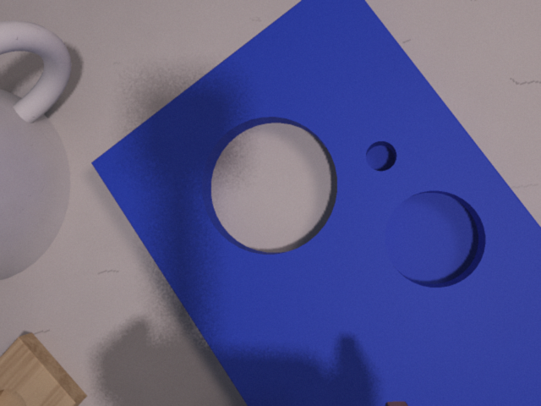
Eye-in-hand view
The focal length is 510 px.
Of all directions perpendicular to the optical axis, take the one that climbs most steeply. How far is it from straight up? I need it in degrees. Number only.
80
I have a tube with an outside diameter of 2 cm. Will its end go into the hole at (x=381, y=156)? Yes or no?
no
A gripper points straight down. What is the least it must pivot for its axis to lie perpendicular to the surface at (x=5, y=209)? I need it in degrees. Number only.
90
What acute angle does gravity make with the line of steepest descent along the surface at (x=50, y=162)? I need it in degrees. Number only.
0
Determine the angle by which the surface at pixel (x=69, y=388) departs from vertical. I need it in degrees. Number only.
1
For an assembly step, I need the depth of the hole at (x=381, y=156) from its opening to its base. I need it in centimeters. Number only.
1
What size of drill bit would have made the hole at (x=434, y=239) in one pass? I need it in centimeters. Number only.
4
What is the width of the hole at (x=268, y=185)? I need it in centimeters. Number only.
5
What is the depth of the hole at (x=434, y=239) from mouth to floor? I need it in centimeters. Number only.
1
